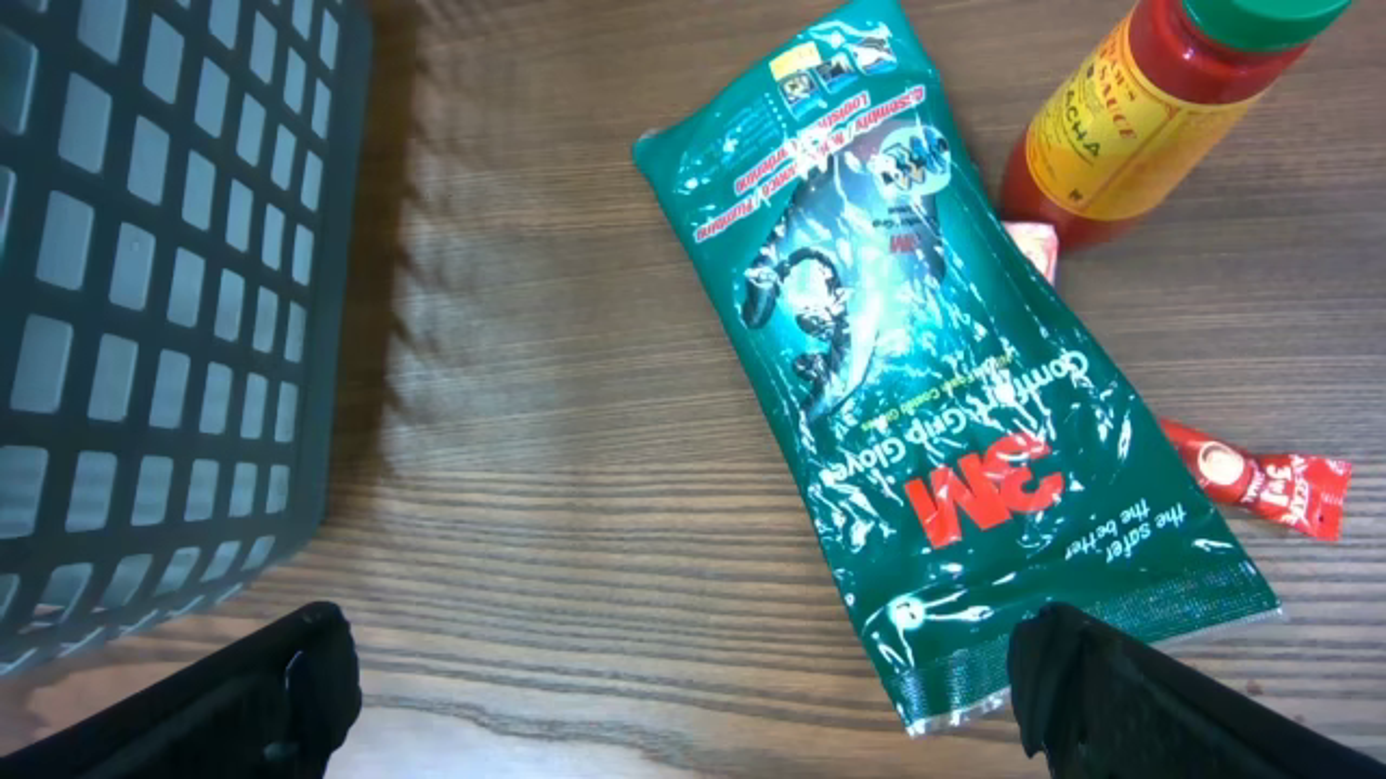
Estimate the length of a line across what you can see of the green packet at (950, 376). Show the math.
Physical size ≈ 12.7 cm
Edges: (795, 476), (1063, 305)
Apparent size = √((1063 - 795)² + (476 - 305)²) = 318 px
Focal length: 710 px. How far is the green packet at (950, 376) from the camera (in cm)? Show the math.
Depth = focal length · physical size / apparent size = 710 · 12.7 / 318 = 28.4 cm
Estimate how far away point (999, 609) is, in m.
0.272
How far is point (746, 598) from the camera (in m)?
0.321
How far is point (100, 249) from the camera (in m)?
0.213
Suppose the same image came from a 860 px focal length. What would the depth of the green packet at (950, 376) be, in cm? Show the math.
Depth = focal length · physical size / apparent size = 860 · 12.7 / 318 = 34.3 cm
